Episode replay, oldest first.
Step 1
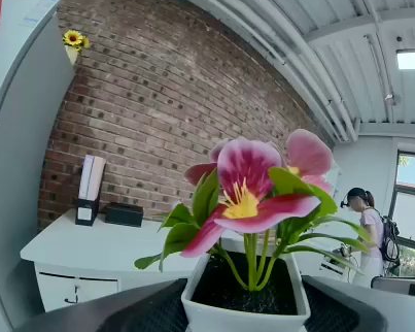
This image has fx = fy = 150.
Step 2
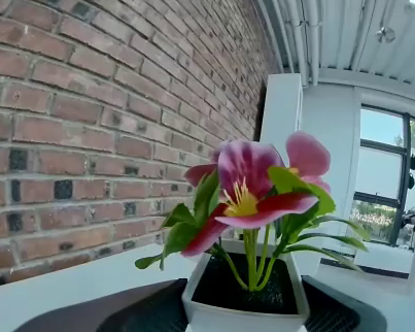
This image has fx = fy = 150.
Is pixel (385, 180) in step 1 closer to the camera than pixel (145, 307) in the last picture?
no

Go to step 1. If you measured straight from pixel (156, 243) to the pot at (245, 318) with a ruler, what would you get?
about 75.9 centimeters

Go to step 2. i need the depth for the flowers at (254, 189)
about 7.4 centimeters

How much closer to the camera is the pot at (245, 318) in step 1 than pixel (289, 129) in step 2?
97.2 centimeters

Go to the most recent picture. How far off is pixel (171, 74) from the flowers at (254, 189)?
about 57.2 centimeters

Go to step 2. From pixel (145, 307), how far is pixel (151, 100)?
about 51.9 centimeters

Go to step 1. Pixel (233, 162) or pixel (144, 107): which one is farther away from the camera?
pixel (144, 107)

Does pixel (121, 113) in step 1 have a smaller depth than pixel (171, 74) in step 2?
no

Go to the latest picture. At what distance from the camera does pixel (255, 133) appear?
about 124.7 centimeters

